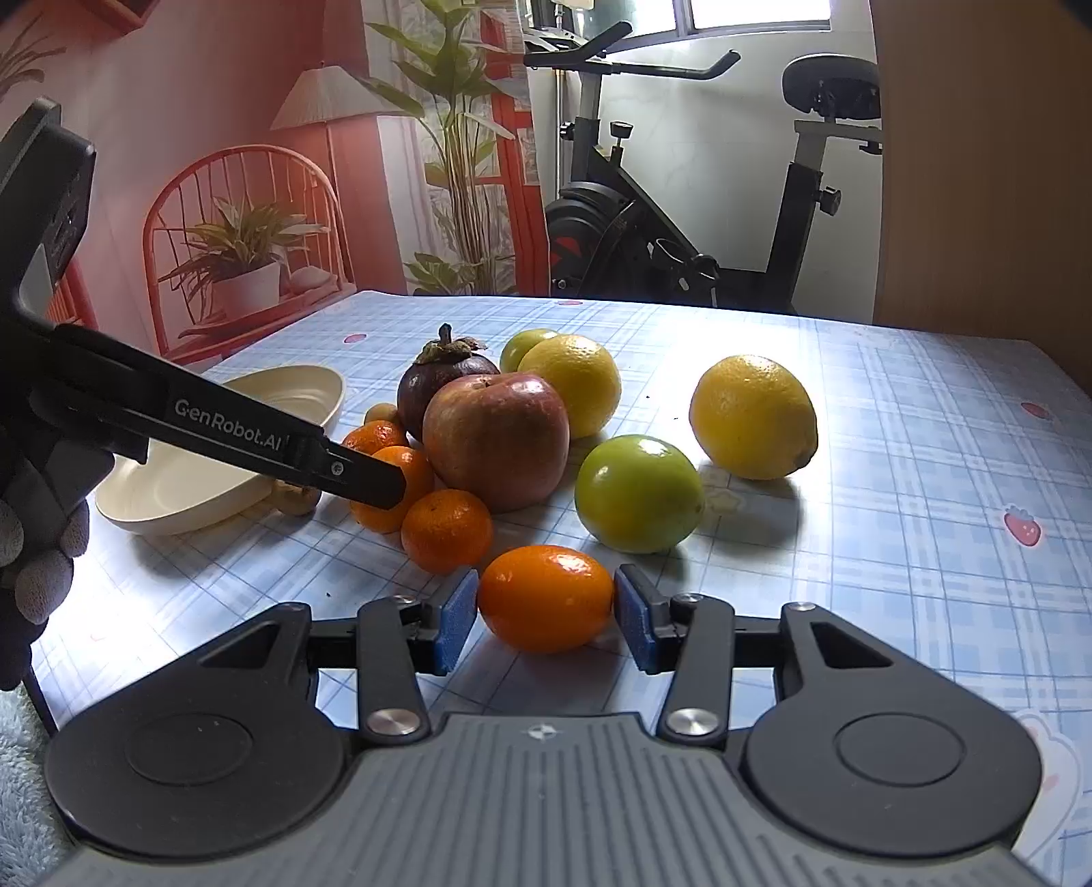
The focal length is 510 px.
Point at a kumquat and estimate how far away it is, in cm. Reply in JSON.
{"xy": [544, 598], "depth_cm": 13.1}
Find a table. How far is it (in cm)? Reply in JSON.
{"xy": [921, 478], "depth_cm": 20.9}
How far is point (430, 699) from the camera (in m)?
0.154
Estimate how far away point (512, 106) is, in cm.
99.6
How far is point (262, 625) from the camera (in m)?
0.078
